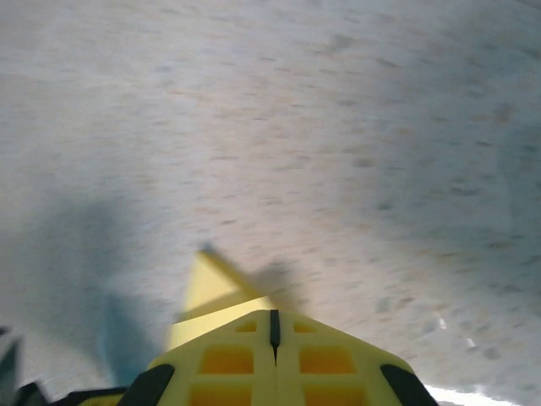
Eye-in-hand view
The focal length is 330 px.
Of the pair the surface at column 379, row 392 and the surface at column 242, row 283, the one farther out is the surface at column 242, row 283.
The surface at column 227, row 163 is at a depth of sixteen centimetres.
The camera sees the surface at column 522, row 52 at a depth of nine centimetres.
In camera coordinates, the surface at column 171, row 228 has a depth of twenty centimetres.
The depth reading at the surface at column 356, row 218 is twelve centimetres.
